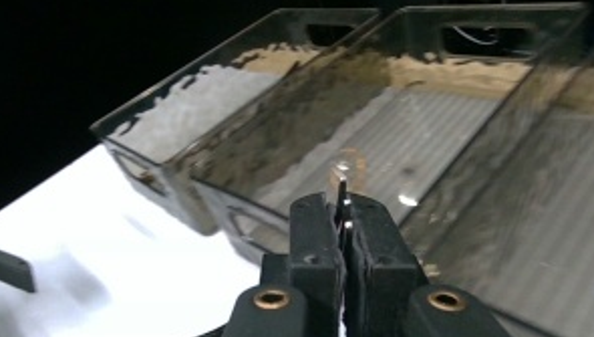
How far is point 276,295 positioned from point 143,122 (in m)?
0.42

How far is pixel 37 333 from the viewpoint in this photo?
0.33 metres

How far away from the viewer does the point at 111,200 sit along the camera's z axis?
1.470ft

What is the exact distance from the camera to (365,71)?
0.42 metres

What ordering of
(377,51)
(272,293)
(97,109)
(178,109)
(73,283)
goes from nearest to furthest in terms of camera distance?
(272,293) < (73,283) < (377,51) < (178,109) < (97,109)

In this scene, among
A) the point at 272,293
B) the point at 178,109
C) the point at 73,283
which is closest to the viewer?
the point at 272,293

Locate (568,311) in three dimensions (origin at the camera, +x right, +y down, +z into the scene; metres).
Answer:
(0.137, 0.072, 0.217)

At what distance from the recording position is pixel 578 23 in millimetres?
302

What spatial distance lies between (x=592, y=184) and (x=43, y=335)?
0.40 meters

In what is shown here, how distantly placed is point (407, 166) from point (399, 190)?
0.091ft

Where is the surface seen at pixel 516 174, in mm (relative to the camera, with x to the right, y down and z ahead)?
(115, 3, 231)

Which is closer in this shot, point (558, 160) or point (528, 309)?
point (528, 309)

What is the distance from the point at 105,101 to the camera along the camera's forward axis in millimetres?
1115

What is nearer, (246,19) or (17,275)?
(17,275)

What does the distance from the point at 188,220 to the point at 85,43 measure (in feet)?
2.87

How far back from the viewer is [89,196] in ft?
1.54

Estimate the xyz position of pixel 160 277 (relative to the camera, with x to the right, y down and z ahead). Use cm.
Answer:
(-10.6, 8.4, 33.2)

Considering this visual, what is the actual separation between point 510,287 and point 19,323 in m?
0.36

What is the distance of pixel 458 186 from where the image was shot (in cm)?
22.4

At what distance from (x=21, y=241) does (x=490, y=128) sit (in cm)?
45.0

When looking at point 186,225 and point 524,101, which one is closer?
point 524,101

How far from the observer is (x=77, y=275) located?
1.202 feet

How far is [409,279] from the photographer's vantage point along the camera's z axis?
0.07m
